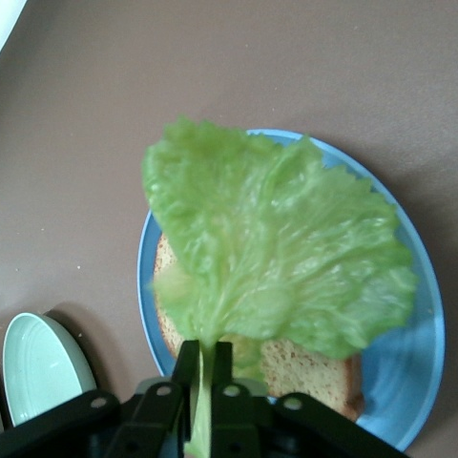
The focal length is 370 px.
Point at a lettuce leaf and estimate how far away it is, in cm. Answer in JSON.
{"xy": [273, 258], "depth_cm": 14.3}
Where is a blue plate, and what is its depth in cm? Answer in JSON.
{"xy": [402, 382], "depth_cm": 17.6}
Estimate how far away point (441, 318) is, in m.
0.15
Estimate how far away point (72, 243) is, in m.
0.38
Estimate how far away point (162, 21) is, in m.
0.27
